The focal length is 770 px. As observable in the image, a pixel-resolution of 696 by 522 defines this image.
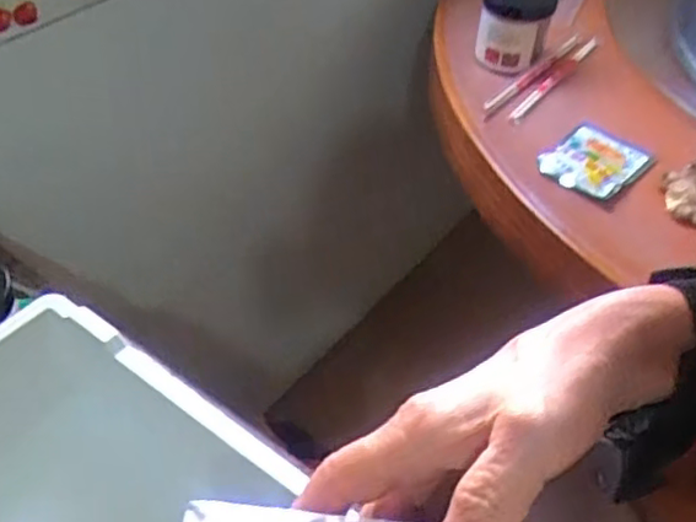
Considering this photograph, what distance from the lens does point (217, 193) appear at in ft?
4.29

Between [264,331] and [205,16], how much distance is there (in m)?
0.77

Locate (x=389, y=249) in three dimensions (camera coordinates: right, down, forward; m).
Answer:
(0.093, -0.025, 1.728)

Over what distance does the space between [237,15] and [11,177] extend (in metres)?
0.34

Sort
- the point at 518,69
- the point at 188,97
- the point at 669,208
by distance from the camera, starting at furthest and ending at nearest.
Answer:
the point at 188,97 → the point at 518,69 → the point at 669,208

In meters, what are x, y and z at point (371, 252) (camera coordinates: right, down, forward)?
(0.051, -0.019, 1.682)

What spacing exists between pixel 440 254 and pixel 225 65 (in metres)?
0.88

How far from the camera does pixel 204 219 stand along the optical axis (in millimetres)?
1301

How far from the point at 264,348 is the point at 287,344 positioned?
0.06 m

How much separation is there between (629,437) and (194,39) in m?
0.76

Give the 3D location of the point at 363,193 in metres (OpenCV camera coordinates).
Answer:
(0.033, -0.141, 1.600)

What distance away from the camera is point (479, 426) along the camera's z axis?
0.918ft

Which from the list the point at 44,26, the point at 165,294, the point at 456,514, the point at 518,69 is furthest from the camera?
the point at 165,294

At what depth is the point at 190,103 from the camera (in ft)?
3.53

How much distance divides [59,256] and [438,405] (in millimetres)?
931

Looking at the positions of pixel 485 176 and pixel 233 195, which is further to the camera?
pixel 233 195

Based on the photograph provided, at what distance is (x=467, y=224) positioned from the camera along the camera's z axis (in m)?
1.81

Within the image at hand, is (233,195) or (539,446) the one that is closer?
(539,446)

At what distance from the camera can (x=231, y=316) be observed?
1.46 m

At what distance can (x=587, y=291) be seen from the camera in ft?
4.39

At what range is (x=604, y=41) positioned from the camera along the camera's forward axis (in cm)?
103.5

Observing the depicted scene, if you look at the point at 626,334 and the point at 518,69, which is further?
the point at 518,69

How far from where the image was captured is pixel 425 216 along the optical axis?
1773 millimetres
